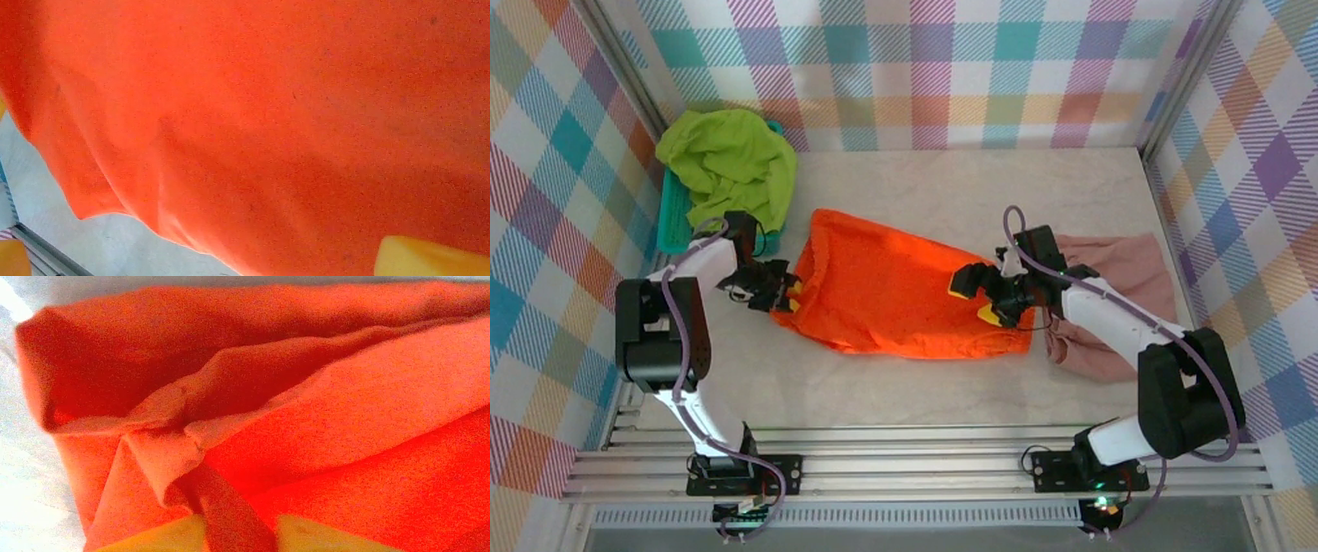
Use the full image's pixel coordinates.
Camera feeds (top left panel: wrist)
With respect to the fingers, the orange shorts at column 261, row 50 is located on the right.
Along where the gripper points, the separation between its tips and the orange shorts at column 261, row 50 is 0.10 m.
